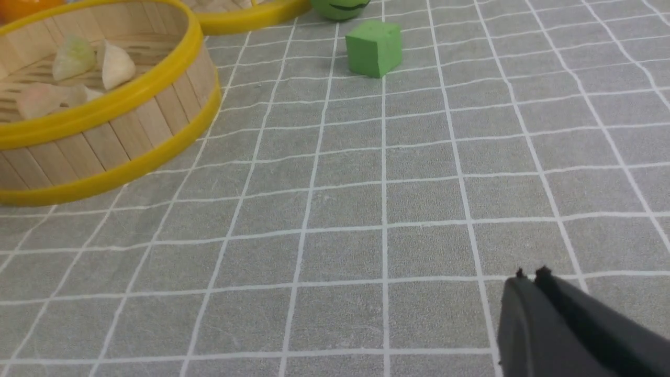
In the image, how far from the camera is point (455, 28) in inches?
18.53

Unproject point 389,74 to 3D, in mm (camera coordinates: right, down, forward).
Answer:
(40, -109, 423)

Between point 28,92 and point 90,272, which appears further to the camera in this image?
point 28,92

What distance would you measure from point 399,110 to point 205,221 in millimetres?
173

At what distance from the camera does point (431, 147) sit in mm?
337

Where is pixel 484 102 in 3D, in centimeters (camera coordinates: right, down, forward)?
(10.8, -7.4, 36.9)

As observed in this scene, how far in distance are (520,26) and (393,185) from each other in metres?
0.248

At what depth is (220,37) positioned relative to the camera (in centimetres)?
53.7

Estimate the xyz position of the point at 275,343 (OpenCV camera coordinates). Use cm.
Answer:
(-3.5, 7.4, 24.0)

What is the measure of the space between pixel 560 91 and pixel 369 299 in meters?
0.233

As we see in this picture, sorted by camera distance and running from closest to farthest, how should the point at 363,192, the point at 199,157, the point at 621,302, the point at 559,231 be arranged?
the point at 621,302
the point at 559,231
the point at 363,192
the point at 199,157

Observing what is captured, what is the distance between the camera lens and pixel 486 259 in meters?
0.259

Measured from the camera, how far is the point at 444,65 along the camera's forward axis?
0.421m

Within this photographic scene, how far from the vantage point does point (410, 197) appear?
303 millimetres

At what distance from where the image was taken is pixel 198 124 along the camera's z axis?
1.296 feet

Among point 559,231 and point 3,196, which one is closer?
point 559,231

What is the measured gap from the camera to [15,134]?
0.318 meters

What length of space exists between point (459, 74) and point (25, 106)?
0.340 meters

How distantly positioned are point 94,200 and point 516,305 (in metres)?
0.339

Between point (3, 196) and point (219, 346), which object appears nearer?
point (219, 346)

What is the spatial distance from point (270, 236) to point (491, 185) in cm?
14.2

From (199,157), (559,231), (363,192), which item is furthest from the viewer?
(199,157)

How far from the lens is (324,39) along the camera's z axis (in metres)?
0.498
